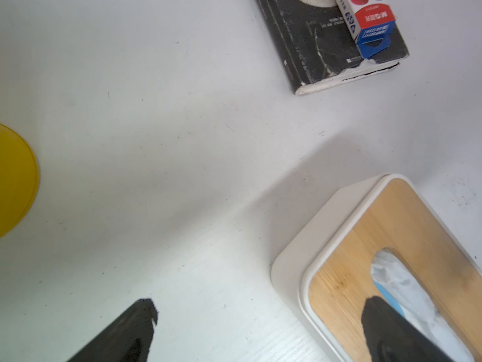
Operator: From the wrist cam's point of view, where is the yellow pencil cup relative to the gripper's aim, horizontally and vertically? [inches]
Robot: left: 6.3 in and up: 1.0 in
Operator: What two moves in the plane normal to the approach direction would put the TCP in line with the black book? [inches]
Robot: right: 2.5 in and up: 3.4 in
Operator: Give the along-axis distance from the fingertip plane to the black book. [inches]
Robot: around 7.7 in
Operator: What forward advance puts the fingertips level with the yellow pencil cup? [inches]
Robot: around 2.4 in
